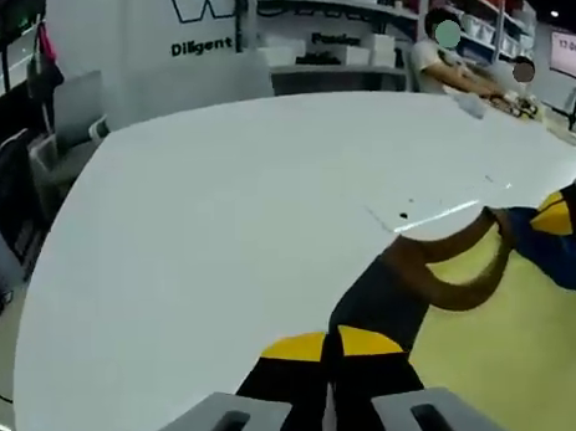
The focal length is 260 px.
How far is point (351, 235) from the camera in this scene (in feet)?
0.87

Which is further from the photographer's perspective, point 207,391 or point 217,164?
point 217,164

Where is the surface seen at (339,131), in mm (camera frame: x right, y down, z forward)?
(98, -166, 494)

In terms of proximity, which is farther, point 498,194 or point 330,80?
point 330,80

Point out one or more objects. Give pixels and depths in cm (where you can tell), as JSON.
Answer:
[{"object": "brown collar", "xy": [447, 275]}, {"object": "yellow T-shirt", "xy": [521, 324]}, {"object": "white table", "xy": [235, 200], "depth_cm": 31.9}]

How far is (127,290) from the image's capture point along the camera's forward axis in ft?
0.70

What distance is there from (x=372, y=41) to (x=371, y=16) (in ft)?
2.31

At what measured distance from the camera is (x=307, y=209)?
30.1cm

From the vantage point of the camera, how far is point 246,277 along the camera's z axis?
0.747 feet

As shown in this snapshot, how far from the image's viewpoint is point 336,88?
2304 millimetres

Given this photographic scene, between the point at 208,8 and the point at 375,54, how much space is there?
1.49 metres

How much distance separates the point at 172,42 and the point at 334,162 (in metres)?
2.18

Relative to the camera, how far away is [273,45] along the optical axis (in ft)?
5.62

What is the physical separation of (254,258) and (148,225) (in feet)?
0.48

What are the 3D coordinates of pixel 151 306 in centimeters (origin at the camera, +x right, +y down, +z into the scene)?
(-12.2, 7.9, 20.2)

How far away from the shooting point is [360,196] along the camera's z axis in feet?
1.04

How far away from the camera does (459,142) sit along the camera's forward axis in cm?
47.7

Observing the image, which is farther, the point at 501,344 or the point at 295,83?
the point at 295,83
